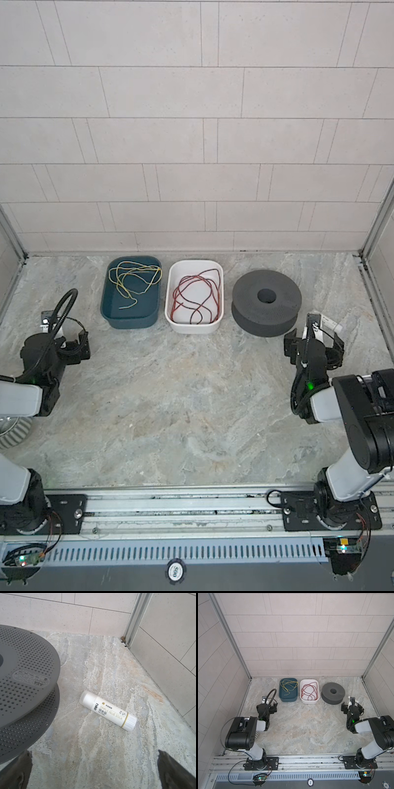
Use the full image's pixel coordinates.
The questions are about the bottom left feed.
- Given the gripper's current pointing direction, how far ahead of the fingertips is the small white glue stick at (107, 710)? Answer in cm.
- Roughly 10.3cm.
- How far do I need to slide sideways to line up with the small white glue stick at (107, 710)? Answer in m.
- Right 0.025m.
